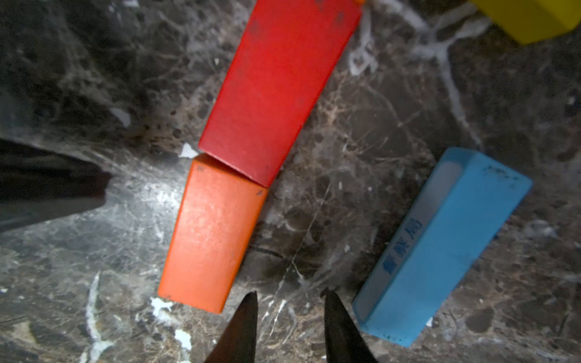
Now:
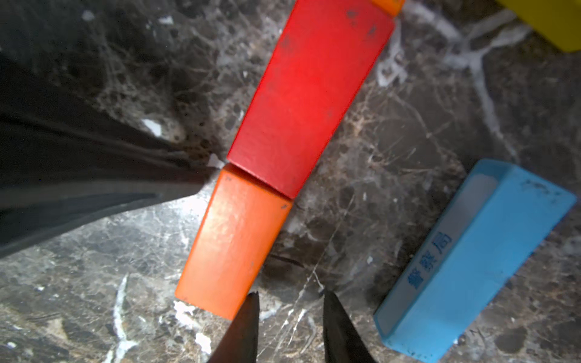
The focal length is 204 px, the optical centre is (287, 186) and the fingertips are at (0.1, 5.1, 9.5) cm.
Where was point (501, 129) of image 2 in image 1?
[466, 118]
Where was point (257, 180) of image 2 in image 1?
[230, 169]
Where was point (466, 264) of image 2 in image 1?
[435, 248]
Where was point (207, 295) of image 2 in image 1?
[189, 291]
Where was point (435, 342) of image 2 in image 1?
[408, 325]
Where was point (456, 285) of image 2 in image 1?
[426, 269]
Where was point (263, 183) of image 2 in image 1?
[237, 172]
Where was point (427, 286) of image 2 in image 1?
[399, 271]
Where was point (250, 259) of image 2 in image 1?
[230, 251]
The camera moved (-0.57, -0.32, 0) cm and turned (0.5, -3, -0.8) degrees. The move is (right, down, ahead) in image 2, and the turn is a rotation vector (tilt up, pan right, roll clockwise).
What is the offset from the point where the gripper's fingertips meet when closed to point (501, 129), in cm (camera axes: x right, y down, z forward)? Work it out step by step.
Match in image 1: (466, 118)
Lens distortion: small
With the camera's turn undone = (466, 118) rotated by (-0.5, 3, 0.8) degrees = (486, 119)
Parallax in x = 486 - 501 = -15 px
Pixels from centre = 486 - 287 = 199 px
Depth = (focal length * move right - pixels from centre * move ahead) / parallax = (204 * (-0.57) - 199 * 0) / (-15) = (-116.28 - 0) / (-15) = -116.28 / (-15) = 7.8 cm
Right of the camera ≈ 8.2 cm
Down from the camera ≈ -2.0 cm
From the fingertips = (right, down, depth) - fingertips = (8.2, -2.0, 7.8) - (0.1, 5.1, 9.5) = (8.1, -7.1, -1.7) cm
Between the fingers? no
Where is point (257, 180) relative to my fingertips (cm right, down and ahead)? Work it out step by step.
Match in image 1: (230, 169)
Lens distortion: small
With the camera's turn undone = (230, 169) rotated by (-0.5, 3, 0.8) degrees = (242, 170)
Parallax in x = 242 - 257 = -15 px
Pixels from centre = 242 - 287 = -45 px
Depth = (focal length * move right - pixels from centre * move ahead) / parallax = (204 * (-0.57) - (-45) * 0) / (-15) = (-116.28 - 0) / (-15) = -116.28 / (-15) = 7.8 cm
Right of the camera = (x - centre x) * depth / focal length = (257 - 287) * 7.8 / 204 = -1.1 cm
Down from the camera = (y - centre y) * depth / focal length = (180 - 186) * 7.8 / 204 = -0.2 cm
From the fingertips = (right, down, depth) - fingertips = (-1.1, -0.2, 7.8) - (0.1, 5.1, 9.5) = (-1.2, -5.3, -1.7) cm
Between the fingers? no
